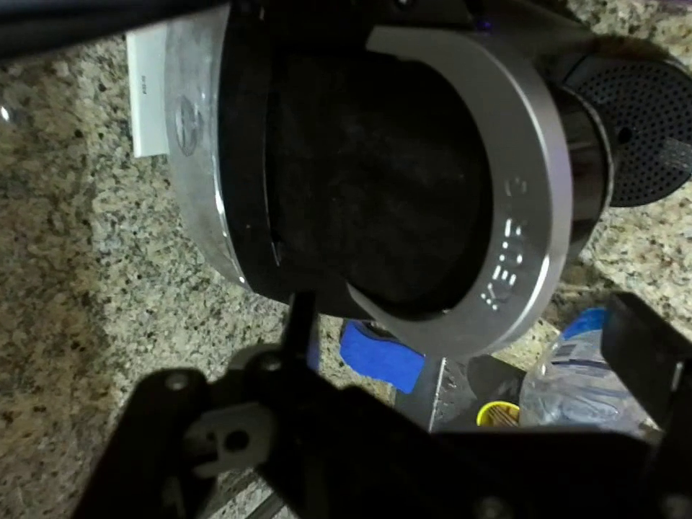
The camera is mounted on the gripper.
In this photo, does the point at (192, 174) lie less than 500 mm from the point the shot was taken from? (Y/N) Y
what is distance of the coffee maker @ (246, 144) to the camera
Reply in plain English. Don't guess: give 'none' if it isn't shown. Roughly 287 mm.
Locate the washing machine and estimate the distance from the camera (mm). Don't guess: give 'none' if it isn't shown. none
